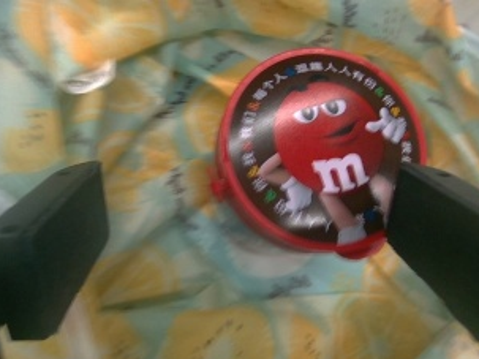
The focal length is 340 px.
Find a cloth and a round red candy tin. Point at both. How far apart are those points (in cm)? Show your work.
Cloth: at (38, 98), depth: about 11.5 cm
Round red candy tin: at (321, 130), depth: about 9.5 cm
Offset across the image: about 9.1 cm
Depth offset = 11.5 - 9.5 = 2.0 cm
Distance = sqrt(offset across the image^2 + depth offset^2) = sqrt(9.1^2 + 2.0^2) = 9.3 cm
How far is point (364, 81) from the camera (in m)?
0.100
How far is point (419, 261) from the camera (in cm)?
8.3
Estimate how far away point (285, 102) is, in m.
0.096
